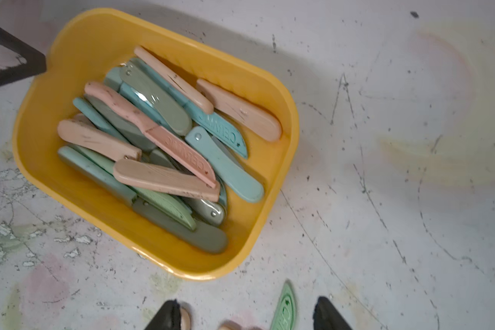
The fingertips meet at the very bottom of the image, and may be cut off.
1. Looking at this frame, how far are the fingertips from the green straight knife @ x=282, y=322?
about 16.4 centimetres
